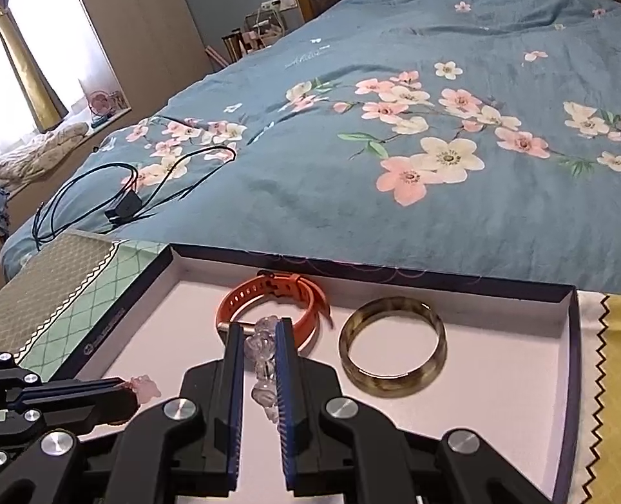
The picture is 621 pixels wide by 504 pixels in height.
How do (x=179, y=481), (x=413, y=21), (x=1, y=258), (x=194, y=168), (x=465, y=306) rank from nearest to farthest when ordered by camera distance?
(x=179, y=481)
(x=465, y=306)
(x=194, y=168)
(x=1, y=258)
(x=413, y=21)

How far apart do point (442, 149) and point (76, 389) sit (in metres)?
0.487

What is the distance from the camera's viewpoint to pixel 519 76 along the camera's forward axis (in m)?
0.699

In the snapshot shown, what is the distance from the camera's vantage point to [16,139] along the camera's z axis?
6.261 ft

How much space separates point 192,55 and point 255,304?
2.848 m

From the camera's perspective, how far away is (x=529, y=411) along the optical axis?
171 millimetres

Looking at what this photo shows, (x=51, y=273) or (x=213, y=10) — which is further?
(x=213, y=10)

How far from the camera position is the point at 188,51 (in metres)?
2.520

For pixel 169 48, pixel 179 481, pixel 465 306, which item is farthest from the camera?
pixel 169 48

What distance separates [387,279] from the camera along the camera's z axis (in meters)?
0.240

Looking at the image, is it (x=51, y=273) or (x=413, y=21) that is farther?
(x=413, y=21)

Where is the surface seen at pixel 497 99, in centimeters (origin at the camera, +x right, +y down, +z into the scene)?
(35.2, -27.2, 63.1)

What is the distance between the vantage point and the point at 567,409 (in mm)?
148

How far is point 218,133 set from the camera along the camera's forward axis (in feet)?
2.972

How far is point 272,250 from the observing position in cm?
45.6

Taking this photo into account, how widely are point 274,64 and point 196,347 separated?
3.606 feet

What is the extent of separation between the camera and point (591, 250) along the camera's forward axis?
318mm

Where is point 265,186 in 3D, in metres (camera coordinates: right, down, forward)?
(-0.059, -0.088, 0.521)

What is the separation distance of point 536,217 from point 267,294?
29.2cm

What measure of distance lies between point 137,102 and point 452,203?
242.1 centimetres

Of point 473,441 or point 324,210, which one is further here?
point 324,210

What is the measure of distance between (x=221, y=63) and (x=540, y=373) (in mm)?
2976

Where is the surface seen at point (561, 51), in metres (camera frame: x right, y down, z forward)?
(0.661, -0.489, 0.763)
